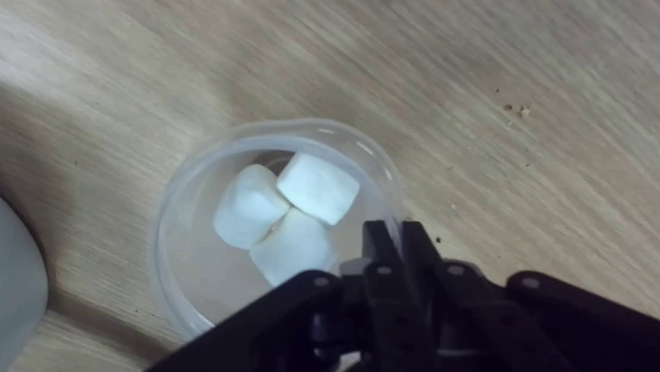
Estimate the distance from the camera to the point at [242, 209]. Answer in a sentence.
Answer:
Measured from the camera, the point at [242, 209] is 17.4 centimeters away.
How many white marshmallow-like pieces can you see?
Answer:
Three
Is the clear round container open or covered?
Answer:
Open
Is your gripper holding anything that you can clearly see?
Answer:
No, I can't clearly see anything held in my gripper.
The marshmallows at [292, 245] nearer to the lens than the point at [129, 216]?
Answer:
yep
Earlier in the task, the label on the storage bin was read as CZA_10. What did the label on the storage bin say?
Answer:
The label on the storage bin said CZA_10.
